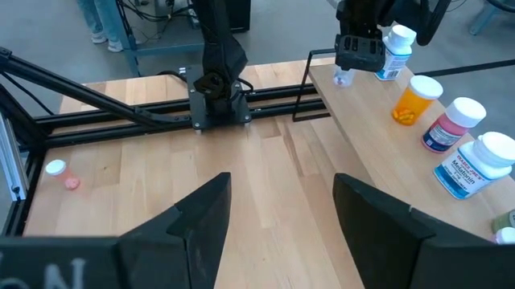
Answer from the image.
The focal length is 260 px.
State the distance between the gripper fingertips and the small white bottle at column 399, row 39.
1. 158.2 cm
2. 81.4 cm
3. 41.9 cm
4. 21.5 cm
3
Are my fingertips within 20 cm of the cap at column 465, row 111?
1. Yes
2. No
2
